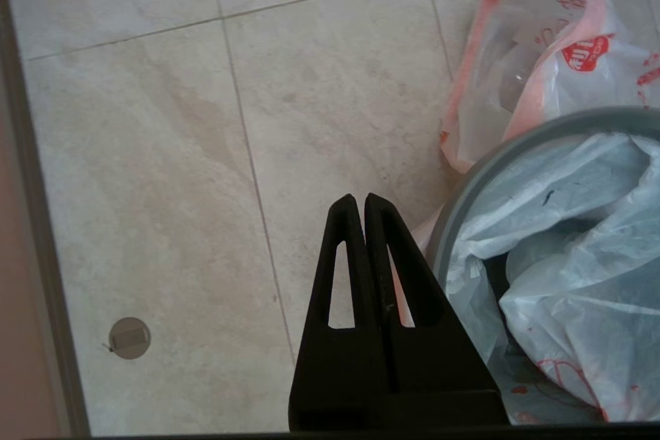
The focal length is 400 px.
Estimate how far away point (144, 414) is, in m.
0.57
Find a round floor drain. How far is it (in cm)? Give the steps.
Pixel: (129, 335)
Edge pixels: (129, 317), (129, 359)
Size in the image = 359 − 317 = 42 px
Physical size ≈ 6.1 cm
Distance from the camera = focal length × physical size / size in the image = 400 × 6.1 / 42 = 58.1 cm
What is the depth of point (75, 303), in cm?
58.7
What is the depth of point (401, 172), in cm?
57.0
